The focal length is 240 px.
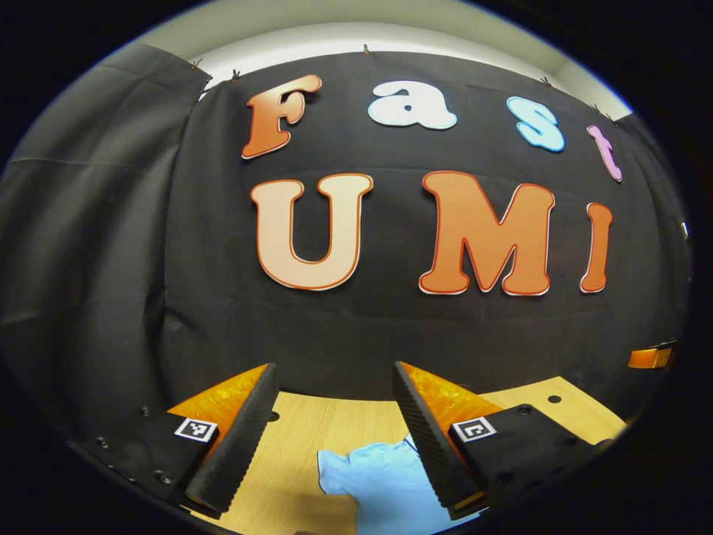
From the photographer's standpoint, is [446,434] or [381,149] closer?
[446,434]

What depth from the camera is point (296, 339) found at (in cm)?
59.9

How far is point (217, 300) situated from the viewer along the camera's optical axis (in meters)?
0.60

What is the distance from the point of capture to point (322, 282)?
1.883ft

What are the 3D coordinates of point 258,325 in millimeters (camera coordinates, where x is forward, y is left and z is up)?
(610, 273, -184)

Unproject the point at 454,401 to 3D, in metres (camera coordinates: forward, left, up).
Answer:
(0.093, -0.051, -0.074)

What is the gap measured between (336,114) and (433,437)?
0.75m

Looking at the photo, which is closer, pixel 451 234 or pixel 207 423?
pixel 207 423

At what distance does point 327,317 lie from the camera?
57.9 centimetres

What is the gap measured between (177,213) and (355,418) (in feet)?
2.70

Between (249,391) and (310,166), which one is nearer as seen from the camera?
(249,391)

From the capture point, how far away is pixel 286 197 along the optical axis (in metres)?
0.58

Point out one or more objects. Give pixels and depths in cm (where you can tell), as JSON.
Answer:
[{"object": "light blue shirt", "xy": [381, 483]}, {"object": "wooden table", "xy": [321, 423], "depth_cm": 47.7}]

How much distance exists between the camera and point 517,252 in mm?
458

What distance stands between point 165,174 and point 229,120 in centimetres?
32.5

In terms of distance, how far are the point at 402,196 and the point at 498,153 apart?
308 millimetres

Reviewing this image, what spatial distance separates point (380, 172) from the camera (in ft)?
1.72

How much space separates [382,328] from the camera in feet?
1.83
